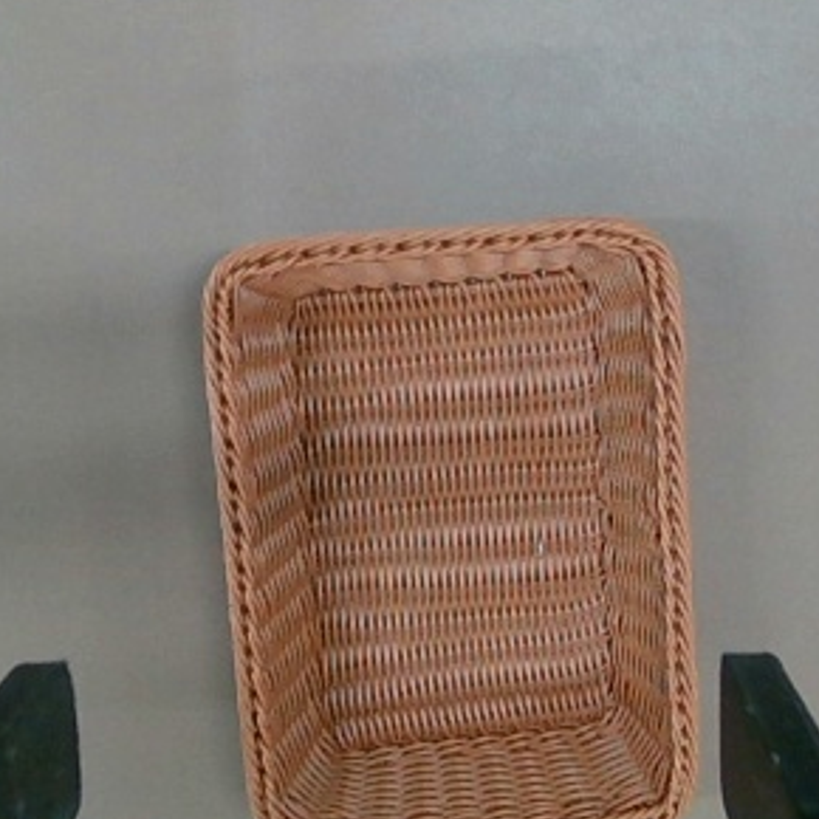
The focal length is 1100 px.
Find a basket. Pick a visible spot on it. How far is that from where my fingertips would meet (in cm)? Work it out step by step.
Where the fingertips would meet: at (400, 676), depth ≈ 16.4 cm
Basket: at (450, 408), depth ≈ 62.3 cm
Forward = object depth - fingertip depth = 62.3 - 16.4 = 45.9 cm
Right of the fingertips ≈ -0.2 cm
Down from the fingertips ≈ 1.4 cm
Total distance = √(forward² + right² + down²) = √(45.9² + (-0.2)² + 1.4²) = 45.9 cm
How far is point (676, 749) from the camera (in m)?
0.569
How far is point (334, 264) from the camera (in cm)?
57.4
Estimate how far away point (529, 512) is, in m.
0.629
